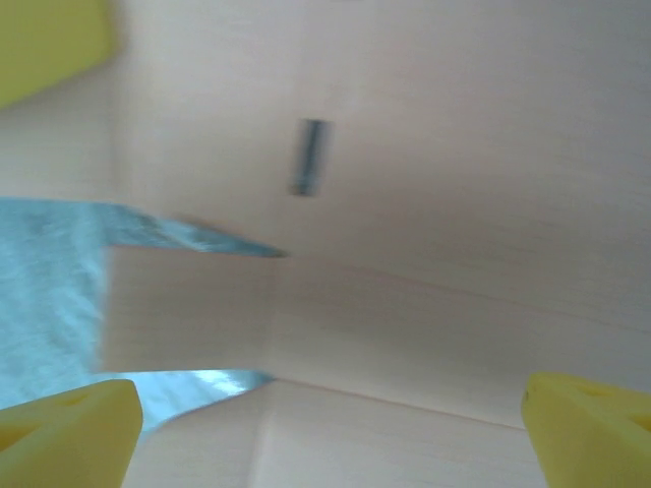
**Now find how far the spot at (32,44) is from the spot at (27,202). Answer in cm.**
13 centimeters

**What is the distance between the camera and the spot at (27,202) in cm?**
18 centimeters

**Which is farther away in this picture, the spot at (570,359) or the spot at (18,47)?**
the spot at (570,359)

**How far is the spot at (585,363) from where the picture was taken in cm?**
13 centimeters

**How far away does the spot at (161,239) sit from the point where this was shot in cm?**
16 centimeters

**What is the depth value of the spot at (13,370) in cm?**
18 centimeters

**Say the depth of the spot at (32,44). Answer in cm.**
7 centimeters

